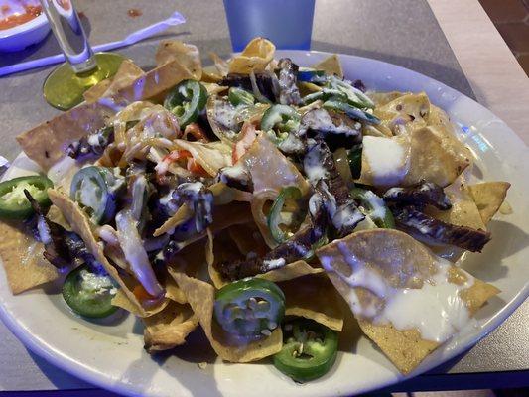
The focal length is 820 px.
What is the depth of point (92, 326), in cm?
39.0
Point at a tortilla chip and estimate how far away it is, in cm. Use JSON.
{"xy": [386, 279], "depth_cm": 37.2}
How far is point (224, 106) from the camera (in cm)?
43.9
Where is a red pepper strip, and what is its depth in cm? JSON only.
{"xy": [244, 141], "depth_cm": 41.2}
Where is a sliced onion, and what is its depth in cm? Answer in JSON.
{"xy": [136, 253], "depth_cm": 38.6}
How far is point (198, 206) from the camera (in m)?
0.379
